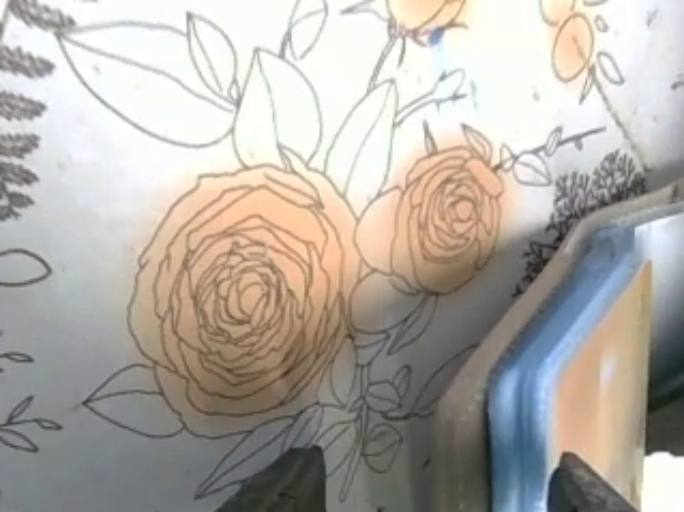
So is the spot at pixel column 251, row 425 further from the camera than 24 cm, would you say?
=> no
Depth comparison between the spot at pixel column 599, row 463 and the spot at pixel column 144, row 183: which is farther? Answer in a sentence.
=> Checking the spot at pixel column 599, row 463 against the spot at pixel column 144, row 183, the farther from the camera turns out to be the spot at pixel column 599, row 463.
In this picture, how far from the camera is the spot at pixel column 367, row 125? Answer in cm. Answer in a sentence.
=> From the lens, the spot at pixel column 367, row 125 is about 14.6 cm away.
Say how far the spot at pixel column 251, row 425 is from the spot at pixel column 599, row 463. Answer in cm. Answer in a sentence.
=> The direct distance between the spot at pixel column 251, row 425 and the spot at pixel column 599, row 463 works out to 6.9 cm.
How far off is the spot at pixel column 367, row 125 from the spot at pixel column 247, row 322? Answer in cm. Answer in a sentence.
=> distance from the spot at pixel column 247, row 322 to the spot at pixel column 367, row 125 is roughly 3.6 cm
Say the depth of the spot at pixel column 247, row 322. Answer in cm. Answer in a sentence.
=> Looking through the camera, the spot at pixel column 247, row 322 is about 13.9 cm away.
